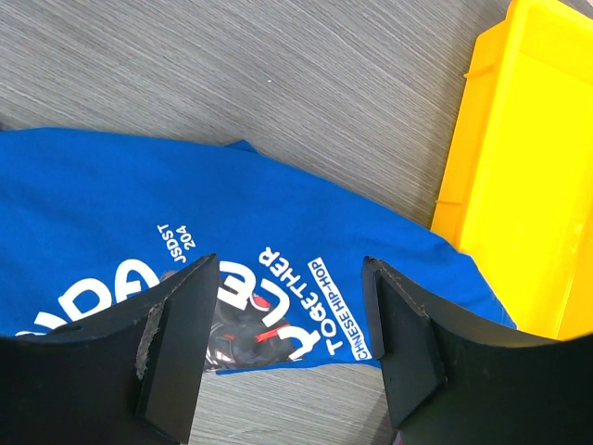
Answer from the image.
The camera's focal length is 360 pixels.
Q1. The point at (x=365, y=327) is how far from the camera, in metres? Digits only.
A1. 0.287

Q2. Which is further into the scene, the point at (x=226, y=27) or the point at (x=117, y=165)?
A2. point at (x=226, y=27)

Q3. how far is the point at (x=11, y=308) from the point at (x=300, y=166) in real life
In metres, please. Digits only.
A3. 0.228

